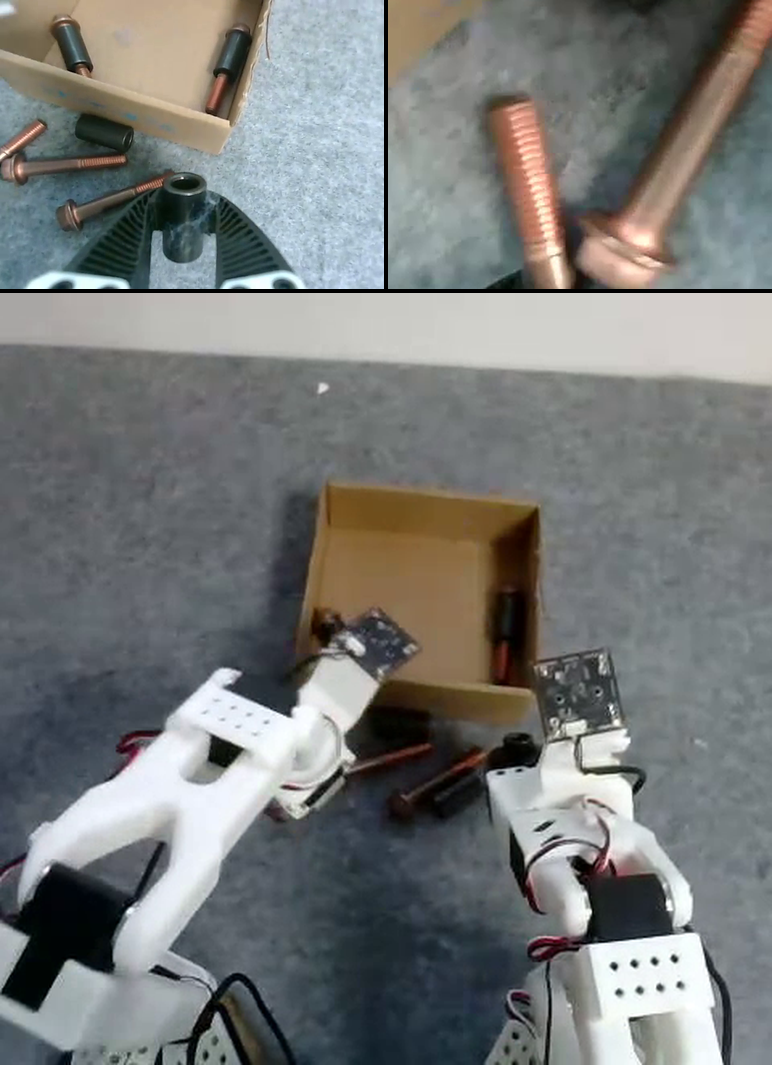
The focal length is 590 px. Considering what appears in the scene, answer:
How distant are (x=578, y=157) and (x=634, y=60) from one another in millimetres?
22

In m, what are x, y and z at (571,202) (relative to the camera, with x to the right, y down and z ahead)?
(-0.002, 0.012, 0.121)

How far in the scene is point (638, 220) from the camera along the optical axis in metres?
0.118

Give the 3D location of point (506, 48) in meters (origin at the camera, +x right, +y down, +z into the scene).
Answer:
(-0.014, -0.018, 0.115)

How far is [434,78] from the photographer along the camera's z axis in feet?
0.382

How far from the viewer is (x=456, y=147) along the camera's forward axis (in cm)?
11.9

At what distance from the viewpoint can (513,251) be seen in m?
0.123

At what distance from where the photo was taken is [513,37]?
0.114 meters

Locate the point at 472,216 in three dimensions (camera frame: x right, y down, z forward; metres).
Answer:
(-0.023, 0.015, 0.122)

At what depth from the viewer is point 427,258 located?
124mm

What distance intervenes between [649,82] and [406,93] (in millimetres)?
48

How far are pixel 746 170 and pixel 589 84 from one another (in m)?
0.035

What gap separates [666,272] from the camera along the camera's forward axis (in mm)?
119

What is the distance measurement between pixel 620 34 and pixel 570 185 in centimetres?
3.1

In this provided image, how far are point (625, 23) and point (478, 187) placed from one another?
0.043 meters

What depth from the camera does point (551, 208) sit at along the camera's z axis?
120 mm

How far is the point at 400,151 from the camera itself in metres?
0.120
